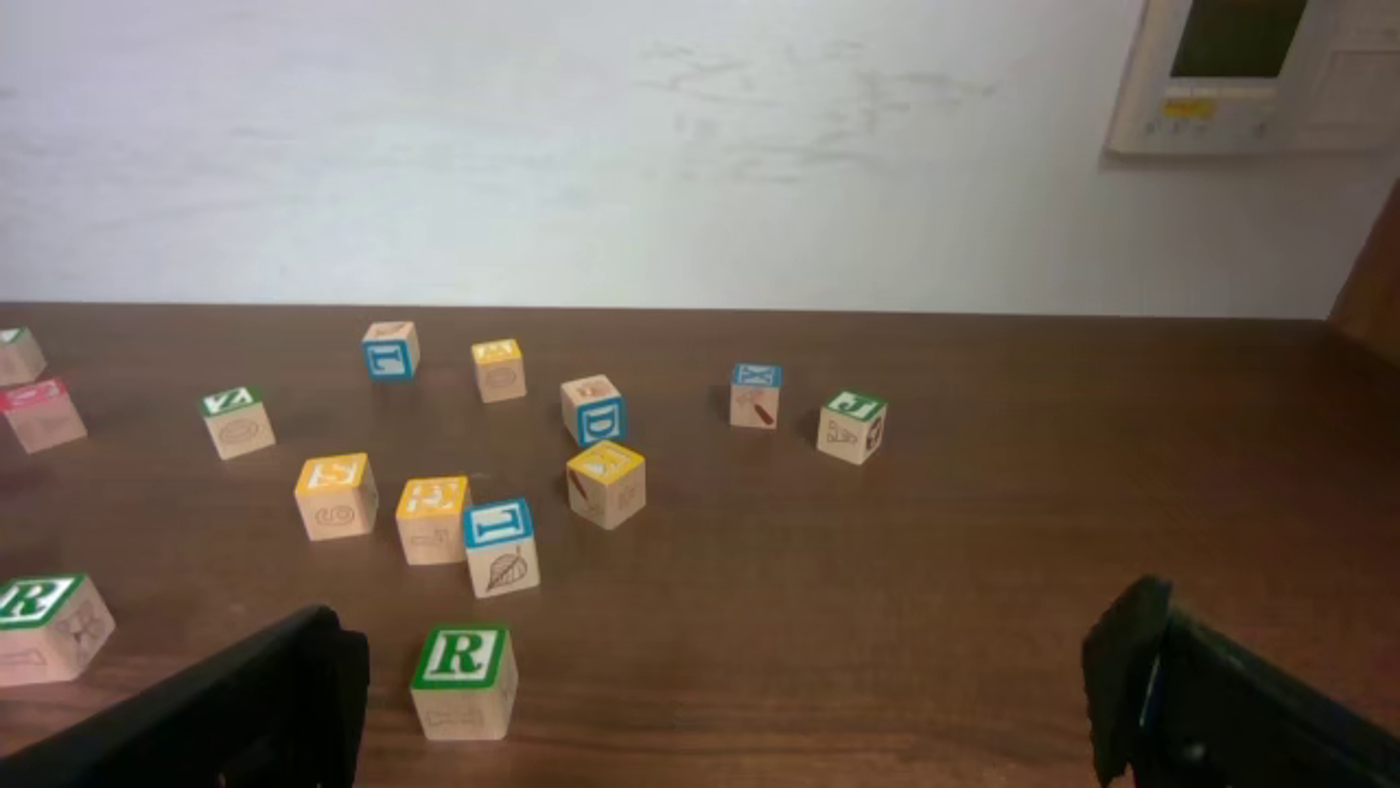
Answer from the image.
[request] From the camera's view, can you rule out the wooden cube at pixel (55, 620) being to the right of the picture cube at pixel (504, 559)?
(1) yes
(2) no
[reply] 1
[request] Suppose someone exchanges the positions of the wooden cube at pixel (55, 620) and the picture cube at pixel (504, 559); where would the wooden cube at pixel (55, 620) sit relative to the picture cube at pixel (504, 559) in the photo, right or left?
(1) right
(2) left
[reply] 1
